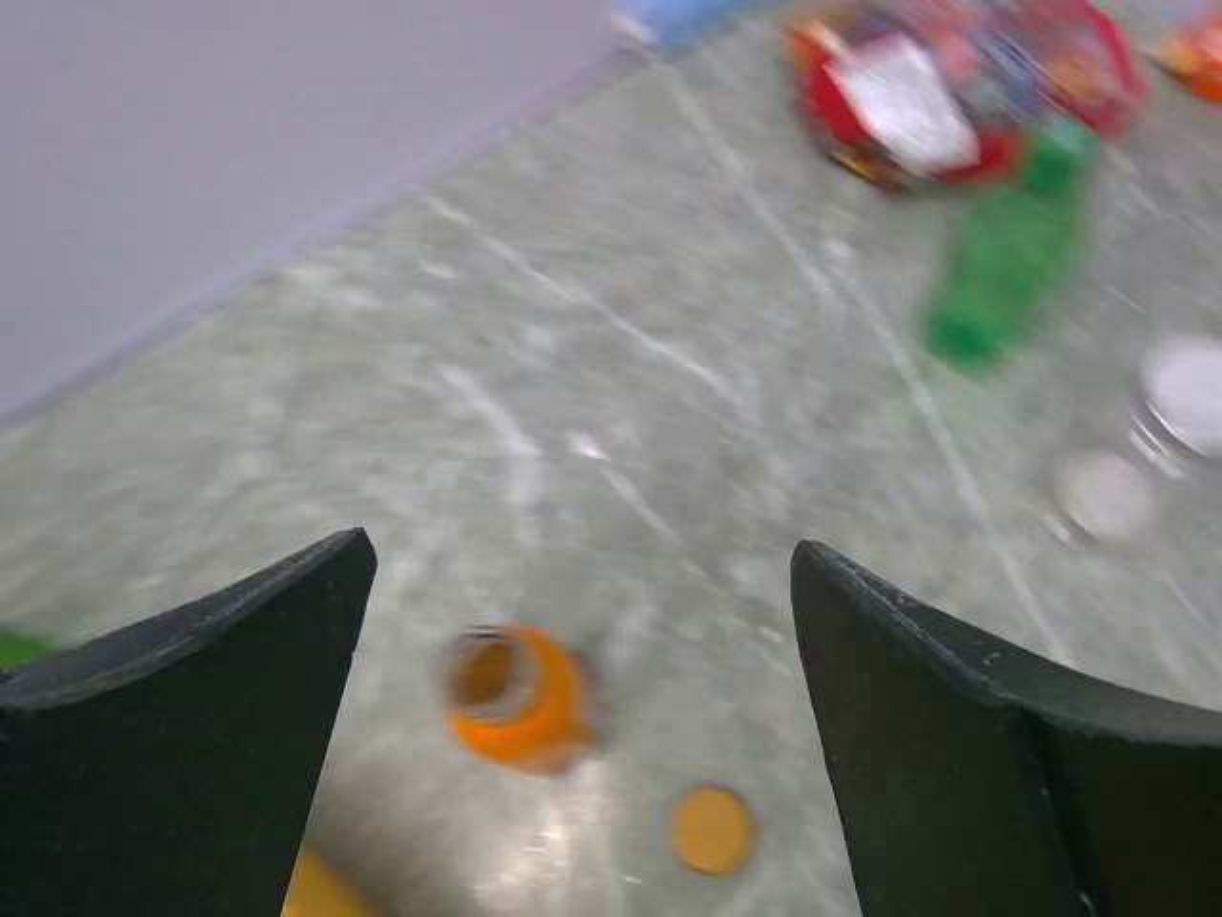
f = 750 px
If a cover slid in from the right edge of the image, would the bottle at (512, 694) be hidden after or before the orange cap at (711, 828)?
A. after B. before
A

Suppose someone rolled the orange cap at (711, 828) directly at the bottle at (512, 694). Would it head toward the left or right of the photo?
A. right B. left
B

